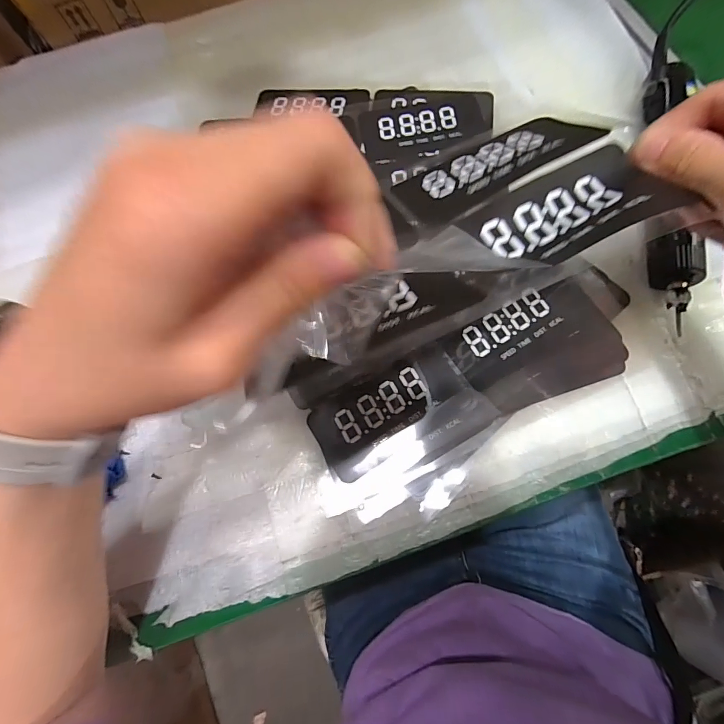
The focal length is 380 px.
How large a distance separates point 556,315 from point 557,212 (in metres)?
0.119

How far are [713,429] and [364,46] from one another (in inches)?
17.86

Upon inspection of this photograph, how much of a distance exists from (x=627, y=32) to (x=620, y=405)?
363mm

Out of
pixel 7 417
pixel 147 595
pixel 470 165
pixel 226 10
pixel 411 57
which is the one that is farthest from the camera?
pixel 226 10

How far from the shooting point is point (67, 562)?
0.155 m

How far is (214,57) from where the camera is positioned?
397mm

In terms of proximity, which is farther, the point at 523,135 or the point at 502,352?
the point at 502,352

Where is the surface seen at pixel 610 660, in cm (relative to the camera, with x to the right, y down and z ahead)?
(21.2, 25.5, 32.7)

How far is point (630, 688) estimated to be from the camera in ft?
1.024

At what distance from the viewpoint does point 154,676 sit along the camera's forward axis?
72.8cm

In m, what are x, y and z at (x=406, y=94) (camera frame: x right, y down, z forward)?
(0.042, -0.254, 0.364)

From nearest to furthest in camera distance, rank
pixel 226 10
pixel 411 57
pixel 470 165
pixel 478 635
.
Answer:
1. pixel 470 165
2. pixel 478 635
3. pixel 411 57
4. pixel 226 10

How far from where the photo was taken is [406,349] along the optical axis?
29.3cm

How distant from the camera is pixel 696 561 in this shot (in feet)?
2.539

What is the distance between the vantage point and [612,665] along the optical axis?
1.059ft

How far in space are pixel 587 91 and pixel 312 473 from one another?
415 mm

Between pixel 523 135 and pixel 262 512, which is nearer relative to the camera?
pixel 523 135

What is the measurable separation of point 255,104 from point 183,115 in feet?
0.226

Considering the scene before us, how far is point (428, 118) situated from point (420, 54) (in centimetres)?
8.2

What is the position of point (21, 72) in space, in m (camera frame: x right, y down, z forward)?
(-0.350, -0.298, 0.394)

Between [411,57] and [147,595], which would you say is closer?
[147,595]

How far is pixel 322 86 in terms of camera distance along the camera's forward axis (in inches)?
14.90

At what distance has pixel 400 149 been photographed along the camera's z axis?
1.137ft
